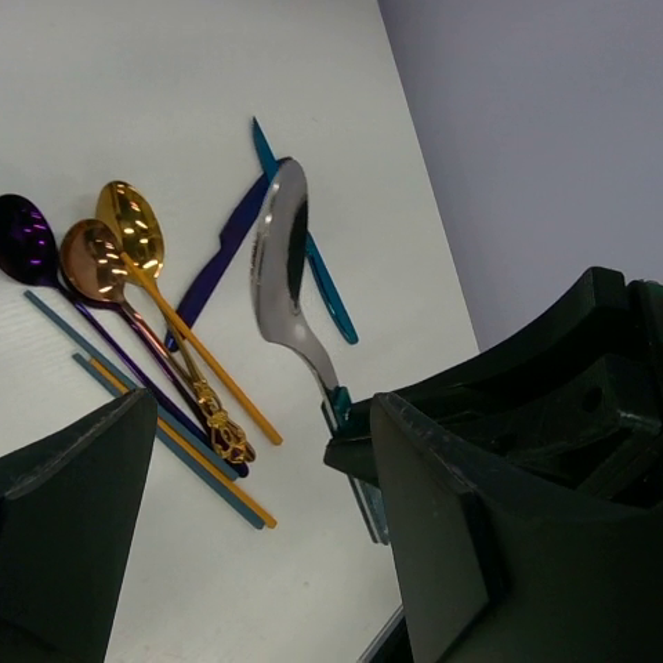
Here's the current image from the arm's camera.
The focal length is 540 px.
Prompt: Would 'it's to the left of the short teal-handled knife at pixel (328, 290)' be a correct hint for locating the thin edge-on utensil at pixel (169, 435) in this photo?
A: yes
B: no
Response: A

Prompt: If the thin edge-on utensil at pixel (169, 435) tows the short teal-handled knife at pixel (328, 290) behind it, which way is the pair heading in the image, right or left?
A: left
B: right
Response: A

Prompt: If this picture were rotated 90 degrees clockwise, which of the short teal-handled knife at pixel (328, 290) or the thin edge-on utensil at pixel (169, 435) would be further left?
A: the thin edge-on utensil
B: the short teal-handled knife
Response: A

